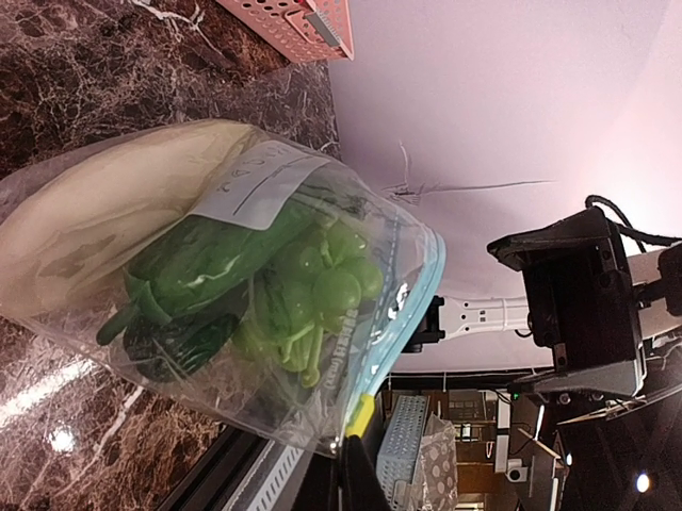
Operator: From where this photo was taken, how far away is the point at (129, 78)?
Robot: 7.5 in
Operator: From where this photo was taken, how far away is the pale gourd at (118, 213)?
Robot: 5.7 in
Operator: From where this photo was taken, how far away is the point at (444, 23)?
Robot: 23.1 in
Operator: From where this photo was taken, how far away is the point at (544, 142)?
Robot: 23.3 in
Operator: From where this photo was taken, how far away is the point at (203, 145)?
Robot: 6.7 in
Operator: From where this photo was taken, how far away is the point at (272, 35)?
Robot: 13.9 in
